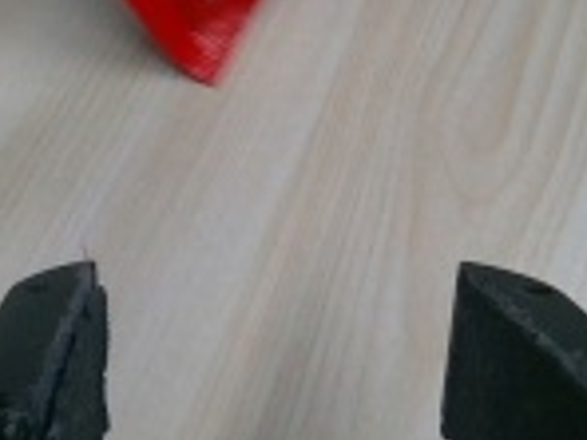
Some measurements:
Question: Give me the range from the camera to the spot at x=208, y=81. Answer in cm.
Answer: 19.2 centimeters

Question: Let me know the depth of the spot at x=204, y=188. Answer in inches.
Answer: 7.0 inches

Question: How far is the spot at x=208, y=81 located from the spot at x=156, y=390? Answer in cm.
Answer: 7.2 centimeters

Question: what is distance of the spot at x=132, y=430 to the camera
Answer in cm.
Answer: 15.0 centimeters

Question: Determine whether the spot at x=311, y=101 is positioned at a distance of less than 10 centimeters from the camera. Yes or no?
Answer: no

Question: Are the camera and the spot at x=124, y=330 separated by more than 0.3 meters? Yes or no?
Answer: no

